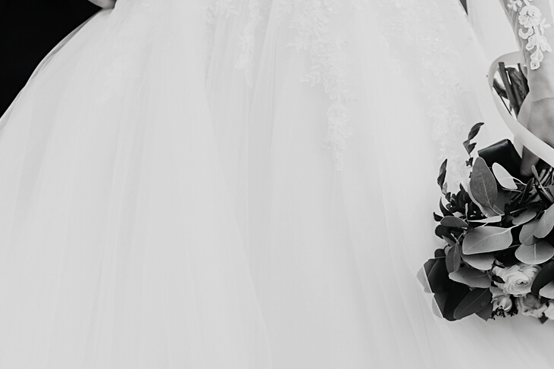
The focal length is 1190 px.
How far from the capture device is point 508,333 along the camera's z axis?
85.3 inches

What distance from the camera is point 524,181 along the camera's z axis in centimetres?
202

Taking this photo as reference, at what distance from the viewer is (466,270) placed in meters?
1.97

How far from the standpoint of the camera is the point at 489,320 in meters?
2.08

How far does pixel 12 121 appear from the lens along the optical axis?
93.2 inches

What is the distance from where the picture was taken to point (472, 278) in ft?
6.46

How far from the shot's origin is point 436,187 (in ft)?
7.21

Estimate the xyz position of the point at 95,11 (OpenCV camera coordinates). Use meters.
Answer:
(-0.39, -0.38, 2.69)

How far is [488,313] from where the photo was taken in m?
2.01

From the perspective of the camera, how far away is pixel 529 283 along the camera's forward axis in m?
1.96
